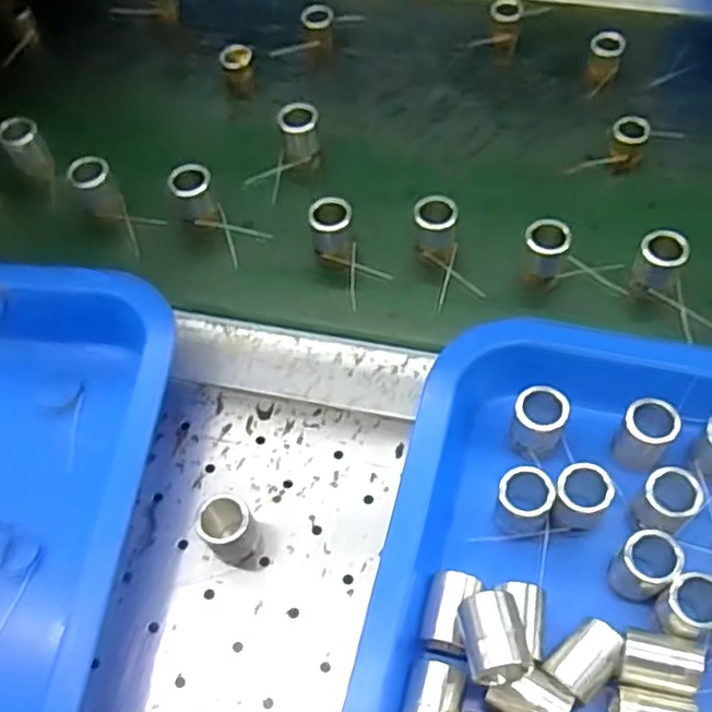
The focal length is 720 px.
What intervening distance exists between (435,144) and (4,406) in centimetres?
29.0

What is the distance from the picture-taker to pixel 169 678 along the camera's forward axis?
0.961 ft

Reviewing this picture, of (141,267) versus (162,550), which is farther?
(141,267)

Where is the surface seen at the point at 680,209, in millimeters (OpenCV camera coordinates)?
(188, -81, 430)

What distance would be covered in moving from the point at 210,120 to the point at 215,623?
12.79 inches

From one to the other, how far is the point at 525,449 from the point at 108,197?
11.12 inches

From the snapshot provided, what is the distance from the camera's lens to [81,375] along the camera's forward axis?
37.0 centimetres

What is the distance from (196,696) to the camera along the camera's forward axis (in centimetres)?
28.9

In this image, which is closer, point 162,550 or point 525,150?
point 162,550

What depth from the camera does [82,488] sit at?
1.131ft

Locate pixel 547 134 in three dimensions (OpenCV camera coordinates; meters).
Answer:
(0.118, -0.130, 0.469)

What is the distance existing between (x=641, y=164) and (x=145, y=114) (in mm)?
310

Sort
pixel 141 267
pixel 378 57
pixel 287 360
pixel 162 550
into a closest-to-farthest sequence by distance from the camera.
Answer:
1. pixel 162 550
2. pixel 287 360
3. pixel 141 267
4. pixel 378 57

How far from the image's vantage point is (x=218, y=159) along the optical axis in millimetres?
467

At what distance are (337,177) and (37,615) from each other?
0.290 m

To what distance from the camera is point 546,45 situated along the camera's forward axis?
508mm

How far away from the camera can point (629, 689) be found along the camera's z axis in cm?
25.8

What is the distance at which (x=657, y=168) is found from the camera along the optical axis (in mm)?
449

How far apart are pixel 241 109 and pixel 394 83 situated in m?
0.099

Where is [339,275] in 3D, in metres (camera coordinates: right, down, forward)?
(-0.008, -0.041, 0.416)

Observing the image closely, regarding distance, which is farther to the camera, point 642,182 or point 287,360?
point 642,182

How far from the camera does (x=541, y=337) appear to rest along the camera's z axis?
336 millimetres

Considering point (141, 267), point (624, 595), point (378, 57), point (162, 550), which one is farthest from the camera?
point (378, 57)
